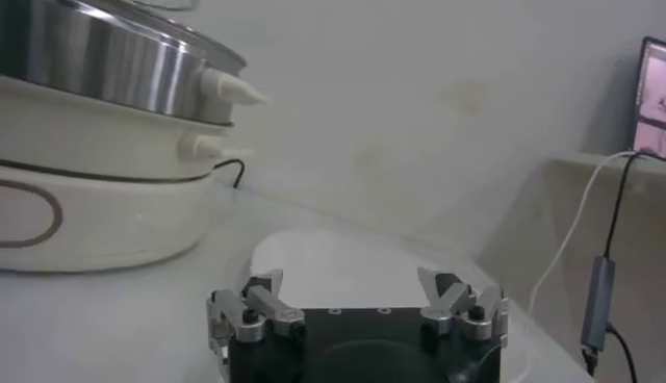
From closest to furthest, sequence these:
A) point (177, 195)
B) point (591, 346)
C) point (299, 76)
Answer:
point (177, 195) → point (591, 346) → point (299, 76)

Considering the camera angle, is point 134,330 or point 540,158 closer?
point 134,330

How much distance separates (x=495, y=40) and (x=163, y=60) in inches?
25.44

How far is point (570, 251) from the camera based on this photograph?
75.1cm

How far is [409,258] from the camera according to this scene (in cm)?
56.0

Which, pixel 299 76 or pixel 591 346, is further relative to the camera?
pixel 299 76

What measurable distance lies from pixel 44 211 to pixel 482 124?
0.710 metres

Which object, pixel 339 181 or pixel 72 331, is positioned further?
pixel 339 181

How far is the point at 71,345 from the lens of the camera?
21.9 cm

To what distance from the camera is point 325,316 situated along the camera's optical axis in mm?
159

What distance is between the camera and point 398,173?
728 mm

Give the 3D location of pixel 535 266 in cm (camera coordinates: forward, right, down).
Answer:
(76.9, 44.5, 16.0)

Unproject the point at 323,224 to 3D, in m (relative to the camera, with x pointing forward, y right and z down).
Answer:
(0.653, -0.026, 0.054)

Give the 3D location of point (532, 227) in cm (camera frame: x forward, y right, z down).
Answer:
(75.3, 42.9, 7.0)

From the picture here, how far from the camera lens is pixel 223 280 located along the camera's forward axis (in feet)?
1.141

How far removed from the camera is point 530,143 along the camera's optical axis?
72.1 centimetres

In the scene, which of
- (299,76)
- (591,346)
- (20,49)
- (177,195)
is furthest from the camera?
(299,76)

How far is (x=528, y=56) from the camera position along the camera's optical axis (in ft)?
2.265

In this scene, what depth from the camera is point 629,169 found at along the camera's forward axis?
0.487 m

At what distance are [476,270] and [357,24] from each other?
1.726ft

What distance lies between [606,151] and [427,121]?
388mm

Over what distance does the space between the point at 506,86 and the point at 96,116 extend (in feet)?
2.321

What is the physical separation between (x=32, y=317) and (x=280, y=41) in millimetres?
587
